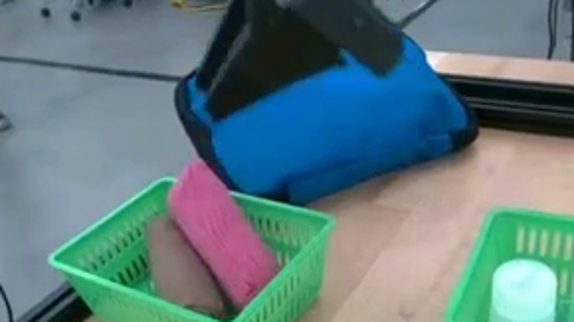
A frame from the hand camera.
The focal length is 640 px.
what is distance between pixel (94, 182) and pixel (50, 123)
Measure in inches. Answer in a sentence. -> Pixel (50, 123) lies at a distance from pixel (94, 182) of about 29.0 inches.
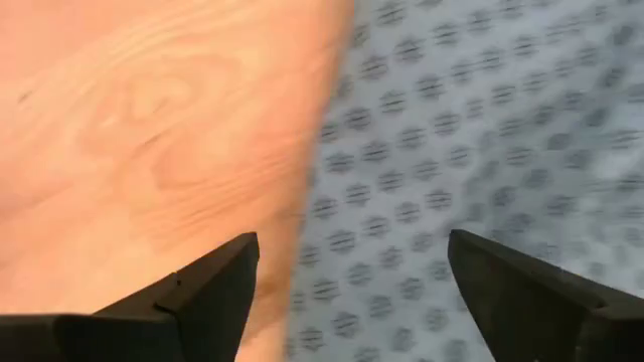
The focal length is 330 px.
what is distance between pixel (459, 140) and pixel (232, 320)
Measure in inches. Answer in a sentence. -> Pixel (232, 320) lies at a distance from pixel (459, 140) of about 4.6 inches.
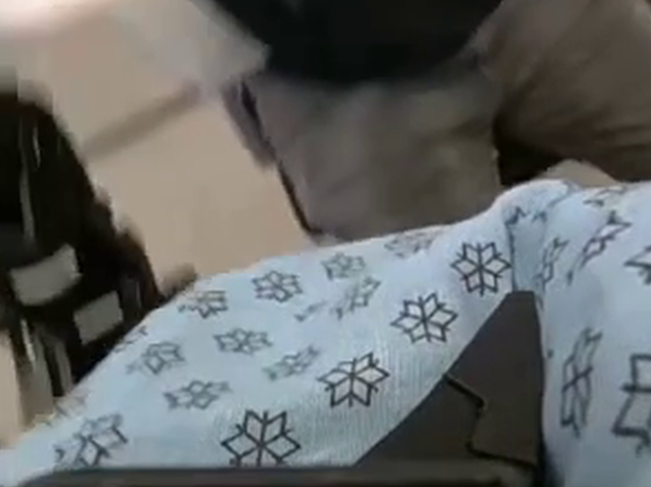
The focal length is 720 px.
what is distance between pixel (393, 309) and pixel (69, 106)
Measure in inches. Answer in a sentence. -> Pixel (69, 106) lies at a distance from pixel (393, 309) of about 91.9 inches.
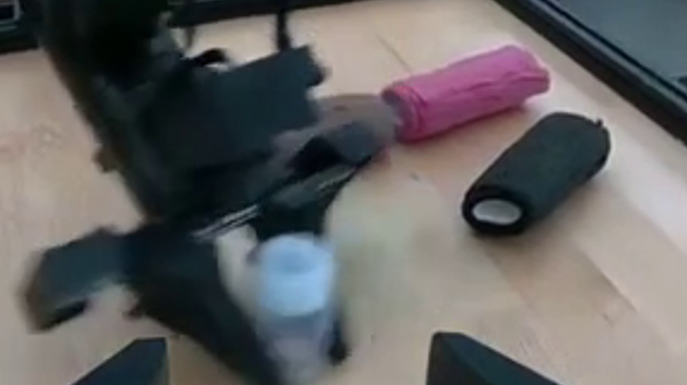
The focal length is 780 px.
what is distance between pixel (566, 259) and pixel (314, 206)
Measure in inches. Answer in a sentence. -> Pixel (314, 206) lies at a distance from pixel (566, 259) of about 5.3 inches.
